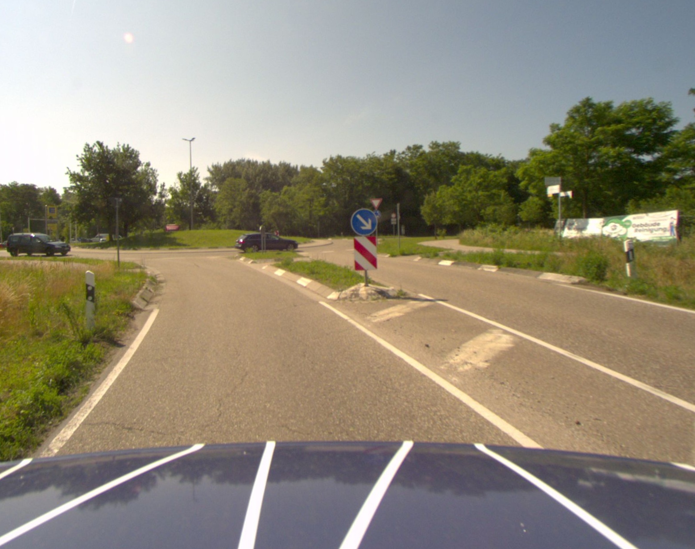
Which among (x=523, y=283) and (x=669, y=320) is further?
(x=523, y=283)

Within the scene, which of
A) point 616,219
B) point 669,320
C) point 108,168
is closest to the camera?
point 669,320

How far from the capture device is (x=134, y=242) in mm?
34367

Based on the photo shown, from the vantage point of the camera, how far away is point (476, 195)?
33.6 m

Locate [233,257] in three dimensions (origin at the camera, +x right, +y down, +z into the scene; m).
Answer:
(-7.43, -1.04, 24.98)

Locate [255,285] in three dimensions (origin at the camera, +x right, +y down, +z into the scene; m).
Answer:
(-2.97, 0.35, 12.38)

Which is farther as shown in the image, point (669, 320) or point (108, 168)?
point (108, 168)

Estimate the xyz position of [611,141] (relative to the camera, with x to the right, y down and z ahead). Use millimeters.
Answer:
(14216, -7546, 25382)

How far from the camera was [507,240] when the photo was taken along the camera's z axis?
27.9m

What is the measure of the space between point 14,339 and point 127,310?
2.08 meters

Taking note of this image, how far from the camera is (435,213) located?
54852 millimetres

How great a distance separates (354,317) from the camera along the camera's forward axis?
817 centimetres

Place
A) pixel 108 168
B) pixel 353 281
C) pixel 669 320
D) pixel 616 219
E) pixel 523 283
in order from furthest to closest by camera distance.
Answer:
1. pixel 108 168
2. pixel 616 219
3. pixel 523 283
4. pixel 353 281
5. pixel 669 320

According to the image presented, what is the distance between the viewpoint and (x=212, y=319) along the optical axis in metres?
7.76

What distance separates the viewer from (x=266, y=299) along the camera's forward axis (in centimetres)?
990

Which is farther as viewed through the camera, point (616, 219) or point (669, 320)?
point (616, 219)

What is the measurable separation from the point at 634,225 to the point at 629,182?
4.36m

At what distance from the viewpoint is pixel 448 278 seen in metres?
13.5

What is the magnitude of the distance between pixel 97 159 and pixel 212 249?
1501cm

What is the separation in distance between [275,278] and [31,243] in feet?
74.8

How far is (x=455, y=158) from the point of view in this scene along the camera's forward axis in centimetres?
7966

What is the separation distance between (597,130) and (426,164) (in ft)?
170

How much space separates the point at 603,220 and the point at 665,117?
7258 millimetres
